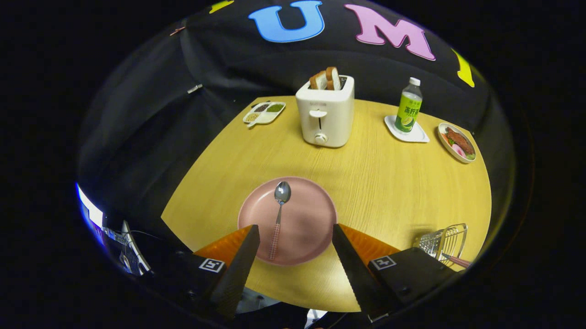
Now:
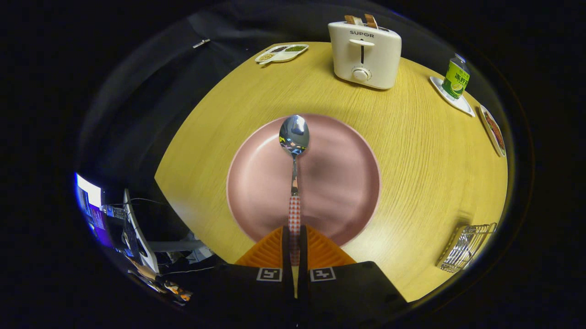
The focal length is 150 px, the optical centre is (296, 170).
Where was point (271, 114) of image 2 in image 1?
[259, 176]
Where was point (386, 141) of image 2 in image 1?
[339, 189]
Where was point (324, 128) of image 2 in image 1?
[298, 184]
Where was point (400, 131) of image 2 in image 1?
[350, 180]
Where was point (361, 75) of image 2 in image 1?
[320, 140]
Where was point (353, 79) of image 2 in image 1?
[316, 143]
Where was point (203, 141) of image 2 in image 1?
[208, 192]
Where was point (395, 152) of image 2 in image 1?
[345, 195]
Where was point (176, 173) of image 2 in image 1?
[186, 215]
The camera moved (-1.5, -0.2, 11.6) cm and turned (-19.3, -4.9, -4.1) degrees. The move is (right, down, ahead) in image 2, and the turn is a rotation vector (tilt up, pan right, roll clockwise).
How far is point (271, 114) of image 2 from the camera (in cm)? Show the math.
Match in image 1: (259, 176)
Lens distortion: too large to triangulate
Depth by eye: about 25.8 cm
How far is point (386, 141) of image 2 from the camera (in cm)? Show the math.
Match in image 1: (339, 189)
Lens distortion: too large to triangulate
Depth by eye: about 19.3 cm
